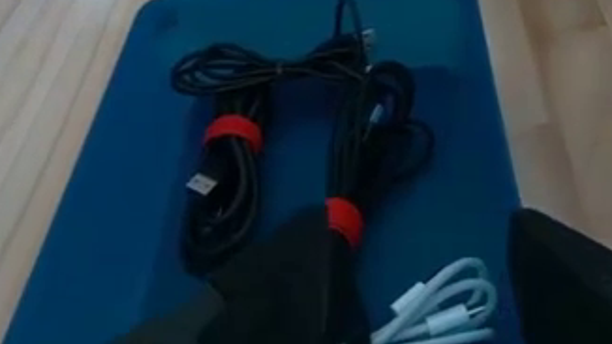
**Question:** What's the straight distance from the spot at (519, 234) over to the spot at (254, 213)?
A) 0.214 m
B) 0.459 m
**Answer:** A

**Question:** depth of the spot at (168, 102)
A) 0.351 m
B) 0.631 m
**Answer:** A

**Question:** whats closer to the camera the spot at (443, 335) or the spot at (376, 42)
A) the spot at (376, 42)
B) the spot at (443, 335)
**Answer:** B

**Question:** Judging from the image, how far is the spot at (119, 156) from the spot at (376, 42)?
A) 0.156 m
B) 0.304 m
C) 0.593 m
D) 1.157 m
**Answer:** A

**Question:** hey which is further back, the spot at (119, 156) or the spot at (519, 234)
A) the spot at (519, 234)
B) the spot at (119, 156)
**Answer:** B

